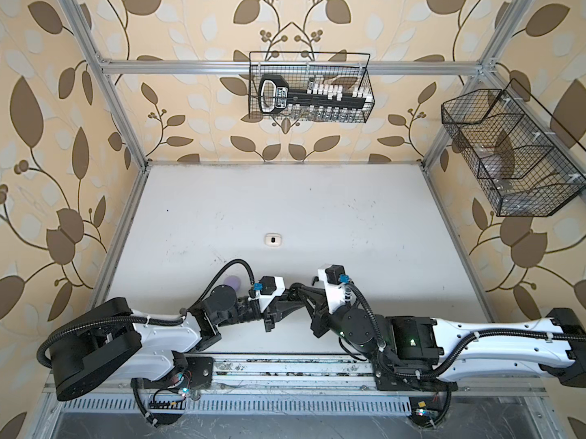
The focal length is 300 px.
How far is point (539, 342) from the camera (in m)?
0.453
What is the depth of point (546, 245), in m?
0.733
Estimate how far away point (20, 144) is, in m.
0.668
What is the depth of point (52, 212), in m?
0.767
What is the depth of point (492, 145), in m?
0.844
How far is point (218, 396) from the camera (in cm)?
72.4
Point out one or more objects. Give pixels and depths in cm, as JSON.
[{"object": "black tool with white parts", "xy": [275, 97], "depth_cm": 85.7}]
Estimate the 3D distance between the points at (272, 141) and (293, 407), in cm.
85.5
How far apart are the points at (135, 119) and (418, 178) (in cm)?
111.0
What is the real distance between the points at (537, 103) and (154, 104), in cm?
110.9
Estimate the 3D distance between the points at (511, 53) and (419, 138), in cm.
37.3
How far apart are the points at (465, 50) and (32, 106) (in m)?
1.195
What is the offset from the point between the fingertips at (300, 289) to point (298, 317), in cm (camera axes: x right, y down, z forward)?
-0.3, 6.8, 1.1
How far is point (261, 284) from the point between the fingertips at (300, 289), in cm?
11.8
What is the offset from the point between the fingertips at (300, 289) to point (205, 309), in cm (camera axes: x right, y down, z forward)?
-20.3, 1.3, -8.5
